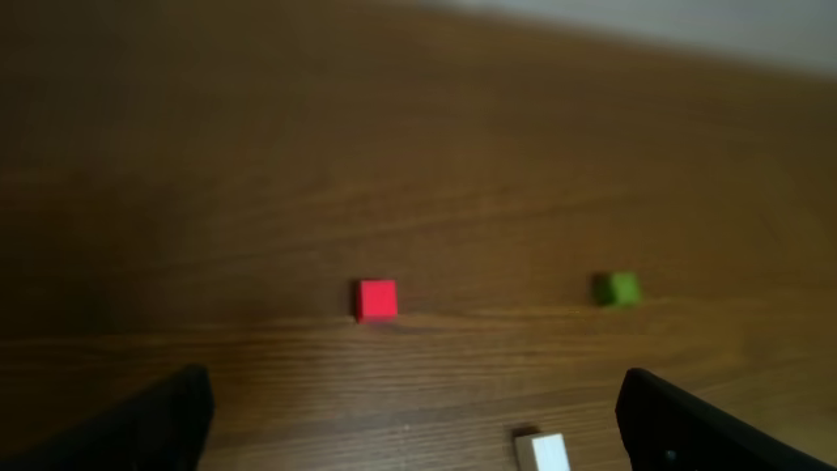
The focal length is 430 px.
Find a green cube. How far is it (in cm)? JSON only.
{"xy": [616, 288], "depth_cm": 38.7}
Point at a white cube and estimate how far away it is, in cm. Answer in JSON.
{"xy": [543, 450], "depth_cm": 31.2}
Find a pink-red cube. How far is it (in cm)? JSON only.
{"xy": [375, 300], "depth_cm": 32.0}
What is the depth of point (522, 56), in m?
0.520
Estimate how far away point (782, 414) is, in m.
0.405
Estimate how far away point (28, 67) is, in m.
0.343
